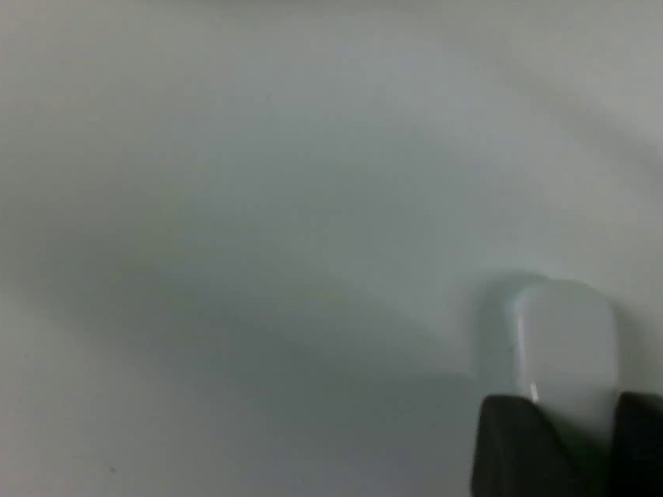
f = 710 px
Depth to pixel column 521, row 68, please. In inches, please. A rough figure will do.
5 inches
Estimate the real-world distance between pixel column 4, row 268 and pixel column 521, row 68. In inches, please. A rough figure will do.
4 inches
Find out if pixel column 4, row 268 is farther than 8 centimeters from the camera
yes
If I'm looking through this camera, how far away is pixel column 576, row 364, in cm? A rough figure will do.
13 centimeters
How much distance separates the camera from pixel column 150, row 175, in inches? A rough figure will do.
5 inches
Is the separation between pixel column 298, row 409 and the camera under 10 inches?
yes
